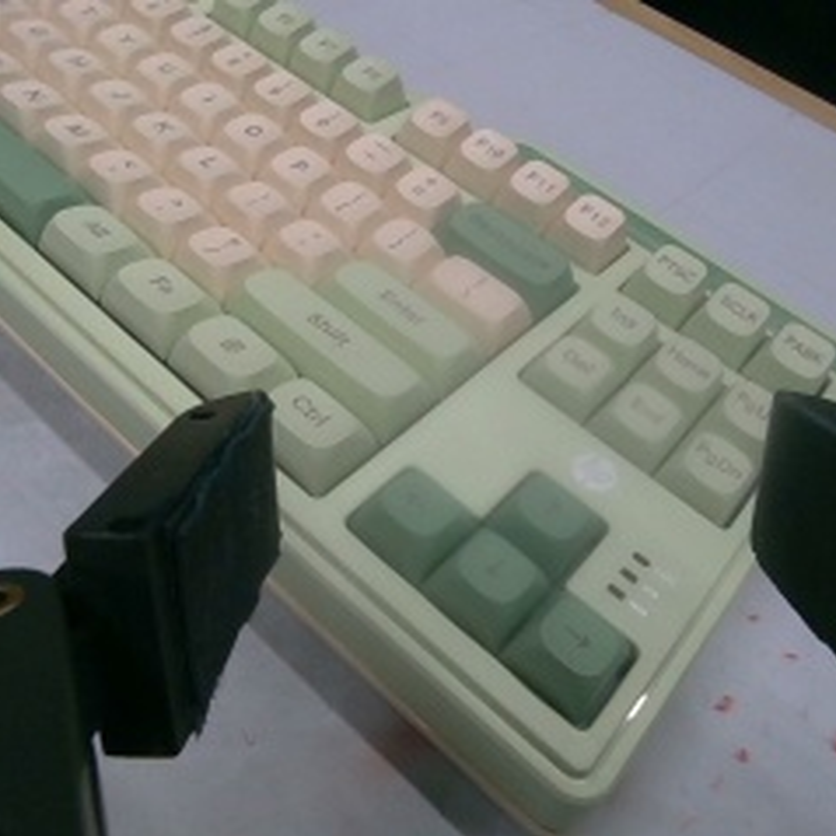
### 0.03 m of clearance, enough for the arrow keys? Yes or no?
Yes

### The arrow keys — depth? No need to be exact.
It's 0.14 m away.

